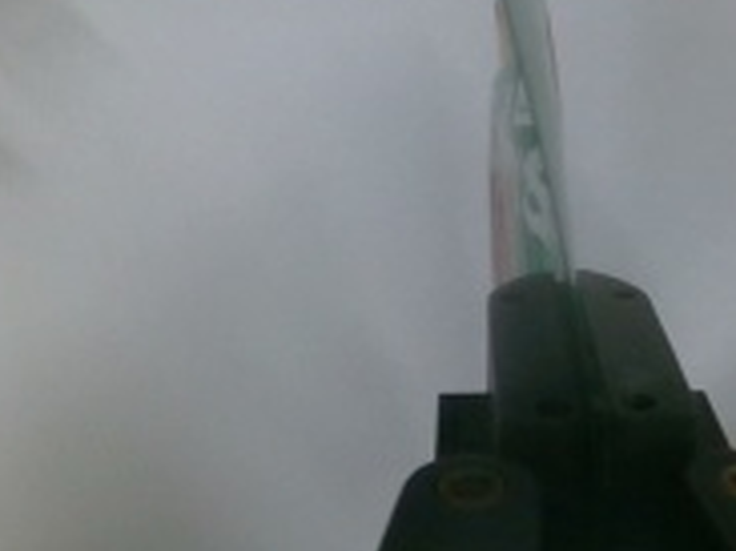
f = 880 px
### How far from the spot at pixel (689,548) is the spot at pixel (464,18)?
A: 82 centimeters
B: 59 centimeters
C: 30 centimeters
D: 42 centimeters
C

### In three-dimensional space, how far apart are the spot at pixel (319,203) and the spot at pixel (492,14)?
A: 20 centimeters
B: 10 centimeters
B

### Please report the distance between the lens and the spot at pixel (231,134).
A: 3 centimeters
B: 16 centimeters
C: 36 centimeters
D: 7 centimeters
C

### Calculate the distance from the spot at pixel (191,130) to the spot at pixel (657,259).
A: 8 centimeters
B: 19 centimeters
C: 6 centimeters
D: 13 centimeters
B

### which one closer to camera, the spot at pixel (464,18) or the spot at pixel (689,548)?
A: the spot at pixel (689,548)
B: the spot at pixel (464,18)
A

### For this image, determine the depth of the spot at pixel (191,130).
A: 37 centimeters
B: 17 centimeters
A

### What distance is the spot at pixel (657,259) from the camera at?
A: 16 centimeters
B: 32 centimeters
B

